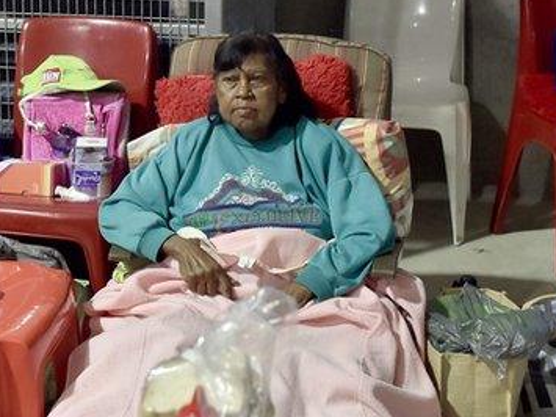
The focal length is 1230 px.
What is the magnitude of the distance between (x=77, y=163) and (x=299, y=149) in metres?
0.69

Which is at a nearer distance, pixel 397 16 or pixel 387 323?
pixel 387 323

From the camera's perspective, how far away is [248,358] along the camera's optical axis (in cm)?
149

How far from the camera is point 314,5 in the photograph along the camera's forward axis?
4972mm

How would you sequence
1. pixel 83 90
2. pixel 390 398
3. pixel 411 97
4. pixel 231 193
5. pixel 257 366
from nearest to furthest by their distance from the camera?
pixel 257 366 → pixel 390 398 → pixel 231 193 → pixel 83 90 → pixel 411 97

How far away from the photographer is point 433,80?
15.7 feet

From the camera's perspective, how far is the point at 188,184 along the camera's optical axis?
307cm

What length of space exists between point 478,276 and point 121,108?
4.64ft

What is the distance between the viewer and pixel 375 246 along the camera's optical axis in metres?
2.87

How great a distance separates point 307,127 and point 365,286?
1.43 feet

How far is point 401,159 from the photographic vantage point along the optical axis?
317cm

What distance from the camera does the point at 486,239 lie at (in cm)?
461

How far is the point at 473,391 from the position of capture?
2814mm

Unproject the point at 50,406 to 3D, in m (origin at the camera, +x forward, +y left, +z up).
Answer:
(2.74, 0.51, -0.44)

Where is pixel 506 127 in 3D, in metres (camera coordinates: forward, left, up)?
(5.06, -0.93, 0.33)

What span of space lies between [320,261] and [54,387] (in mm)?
675

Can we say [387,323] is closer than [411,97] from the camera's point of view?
Yes

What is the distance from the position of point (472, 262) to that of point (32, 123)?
167 centimetres

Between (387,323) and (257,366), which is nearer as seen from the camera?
(257,366)

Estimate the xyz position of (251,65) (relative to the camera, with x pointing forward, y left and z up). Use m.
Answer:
(2.99, 0.07, 0.35)

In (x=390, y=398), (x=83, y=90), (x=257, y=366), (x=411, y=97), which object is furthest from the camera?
(x=411, y=97)

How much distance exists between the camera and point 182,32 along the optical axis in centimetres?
383

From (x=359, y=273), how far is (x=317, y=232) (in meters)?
0.19
